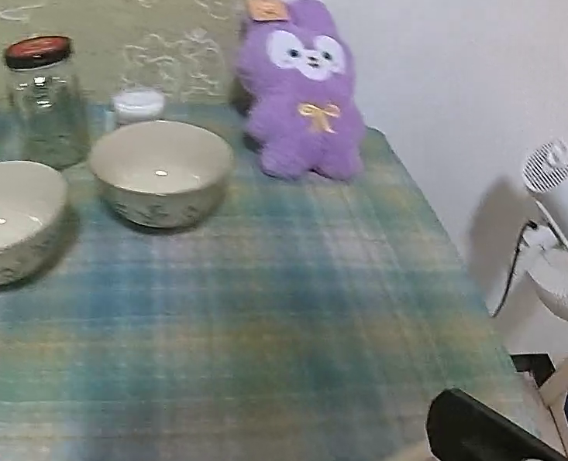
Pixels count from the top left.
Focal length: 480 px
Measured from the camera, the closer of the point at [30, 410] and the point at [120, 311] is the point at [30, 410].
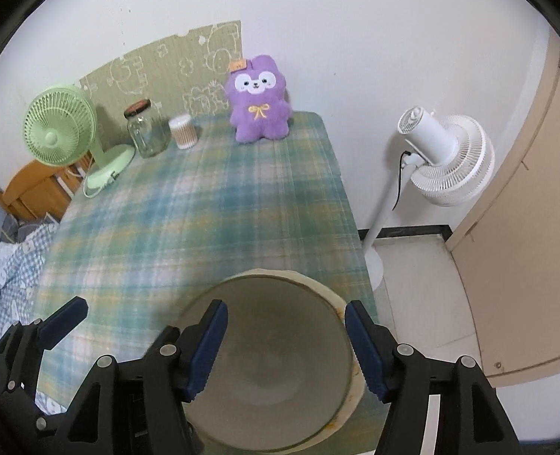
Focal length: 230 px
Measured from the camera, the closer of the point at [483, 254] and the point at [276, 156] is the point at [276, 156].
